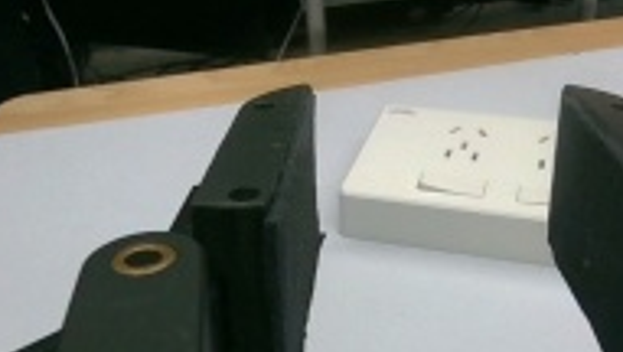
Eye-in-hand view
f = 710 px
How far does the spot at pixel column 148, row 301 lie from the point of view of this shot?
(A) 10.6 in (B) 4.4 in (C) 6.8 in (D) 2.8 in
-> D
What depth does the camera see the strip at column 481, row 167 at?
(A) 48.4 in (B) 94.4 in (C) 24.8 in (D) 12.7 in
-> D
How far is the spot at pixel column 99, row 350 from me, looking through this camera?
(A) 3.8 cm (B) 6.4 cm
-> B
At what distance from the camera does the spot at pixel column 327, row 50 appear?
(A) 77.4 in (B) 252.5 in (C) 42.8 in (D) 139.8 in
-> A
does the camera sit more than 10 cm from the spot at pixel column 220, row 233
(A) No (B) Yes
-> A
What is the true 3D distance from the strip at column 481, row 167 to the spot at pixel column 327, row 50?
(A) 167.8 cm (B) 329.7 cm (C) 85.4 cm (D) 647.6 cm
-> A
